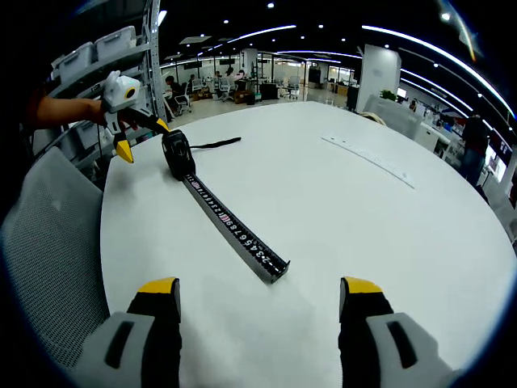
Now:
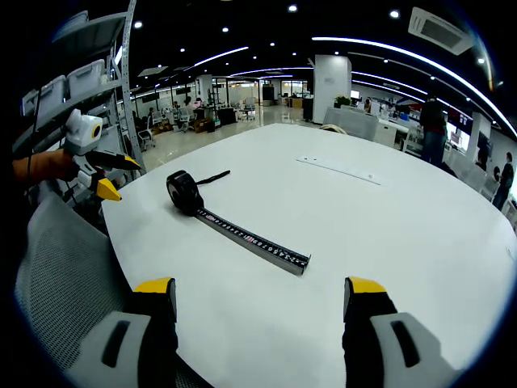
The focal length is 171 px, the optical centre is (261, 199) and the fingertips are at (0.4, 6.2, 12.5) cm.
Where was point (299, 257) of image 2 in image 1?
[274, 259]
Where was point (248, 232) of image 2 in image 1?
[227, 209]
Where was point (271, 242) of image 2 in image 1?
[248, 228]
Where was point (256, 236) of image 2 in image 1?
[233, 216]
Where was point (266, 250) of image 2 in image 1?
[237, 239]
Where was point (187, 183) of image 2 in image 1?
[178, 143]
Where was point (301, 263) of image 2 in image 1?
[274, 268]
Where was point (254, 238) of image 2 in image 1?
[229, 219]
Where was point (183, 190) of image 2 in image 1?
[173, 150]
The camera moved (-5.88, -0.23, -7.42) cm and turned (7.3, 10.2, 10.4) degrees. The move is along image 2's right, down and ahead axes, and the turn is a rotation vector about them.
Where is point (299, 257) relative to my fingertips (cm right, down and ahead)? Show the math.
Same point in image 1: (274, 259)
Lens distortion: small
With the camera's turn undone = (274, 259) rotated by (-7.3, -10.2, -10.4) degrees = (257, 284)
Shift in x = 257 - 299 = -42 px
Pixels from centre = 257 - 261 = -4 px
Depth = (focal length * move right - pixels from centre * move ahead) / shift = (171 * (-5.88) - (-4) * (-7.42)) / (-42) = (-1005.48 - 29.68) / (-42) = -1035.16 / (-42) = 24.6 cm
Right of the camera ≈ 5.8 cm
Down from the camera ≈ 8.8 cm
Offset = (right, down, depth) - fingertips = (5.8, 8.8, 24.6) - (0.4, 6.2, 12.5) = (5.4, 2.6, 12.1) cm
Would the fingertips close on that exact spot? no
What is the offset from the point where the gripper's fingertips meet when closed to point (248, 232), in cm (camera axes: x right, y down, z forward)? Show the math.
Same point in image 1: (227, 209)
Lens distortion: small
With the camera's turn undone = (227, 209) rotated by (-7.3, -10.2, -10.4) degrees = (198, 242)
Shift in x = 198 - 248 = -50 px
Pixels from centre = 198 - 261 = -63 px
Depth = (focal length * move right - pixels from centre * move ahead) / shift = (171 * (-5.88) - (-63) * (-7.42)) / (-50) = (-1005.48 - 467.46) / (-50) = -1472.94 / (-50) = 29.5 cm
Right of the camera = (x - centre x) * depth / focal length = (248 - 261) * 29.5 / 171 = -2.2 cm
Down from the camera = (y - centre y) * depth / focal length = (232 - 199) * 29.5 / 171 = 5.7 cm
Offset = (right, down, depth) - fingertips = (-2.2, 5.7, 29.5) - (0.4, 6.2, 12.5) = (-2.6, -0.5, 17.0) cm
Would the fingertips close on that exact spot? no
